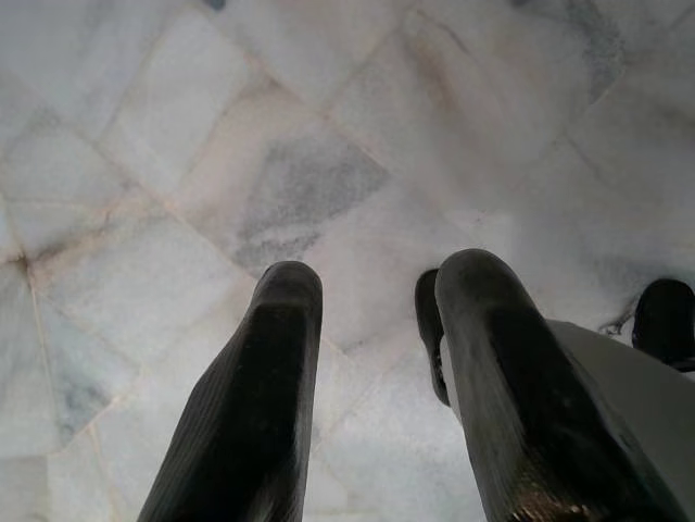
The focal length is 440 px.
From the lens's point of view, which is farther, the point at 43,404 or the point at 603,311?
the point at 43,404

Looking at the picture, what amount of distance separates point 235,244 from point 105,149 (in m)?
0.25

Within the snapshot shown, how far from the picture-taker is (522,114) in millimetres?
618

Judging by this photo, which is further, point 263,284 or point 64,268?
point 64,268

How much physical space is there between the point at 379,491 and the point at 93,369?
48.8 cm

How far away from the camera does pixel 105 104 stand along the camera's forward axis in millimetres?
678

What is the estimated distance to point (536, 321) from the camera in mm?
87

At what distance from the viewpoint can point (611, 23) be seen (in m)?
0.60

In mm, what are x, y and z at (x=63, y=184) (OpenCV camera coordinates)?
(-457, -122, 692)

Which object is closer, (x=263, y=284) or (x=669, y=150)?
(x=263, y=284)

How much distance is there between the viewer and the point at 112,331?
2.283 feet

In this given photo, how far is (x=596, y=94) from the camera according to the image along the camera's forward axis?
0.61 meters

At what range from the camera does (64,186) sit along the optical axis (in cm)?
69.2

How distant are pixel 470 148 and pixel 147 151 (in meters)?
0.48

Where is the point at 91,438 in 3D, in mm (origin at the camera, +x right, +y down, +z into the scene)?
(-423, 286, 709)

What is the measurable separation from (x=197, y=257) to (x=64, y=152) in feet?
0.89

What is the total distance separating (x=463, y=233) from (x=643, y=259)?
0.25 m

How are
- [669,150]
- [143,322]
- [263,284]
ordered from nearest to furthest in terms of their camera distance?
[263,284], [669,150], [143,322]

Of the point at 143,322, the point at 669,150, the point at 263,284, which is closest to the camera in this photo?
the point at 263,284

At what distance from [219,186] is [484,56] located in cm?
42.6

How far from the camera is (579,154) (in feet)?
2.01

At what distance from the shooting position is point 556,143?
61.6cm

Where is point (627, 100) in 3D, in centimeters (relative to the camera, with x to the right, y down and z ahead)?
(37.7, -22.1, 60.5)
